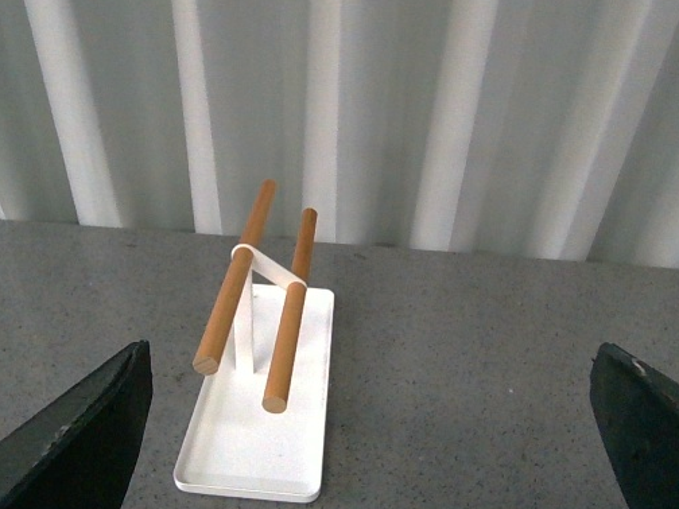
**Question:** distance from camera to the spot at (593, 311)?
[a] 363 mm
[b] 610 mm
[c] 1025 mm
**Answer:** [b] 610 mm

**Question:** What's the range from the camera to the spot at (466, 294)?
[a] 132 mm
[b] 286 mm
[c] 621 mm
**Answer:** [c] 621 mm

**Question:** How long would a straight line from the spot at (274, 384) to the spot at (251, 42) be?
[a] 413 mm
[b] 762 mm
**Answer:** [a] 413 mm

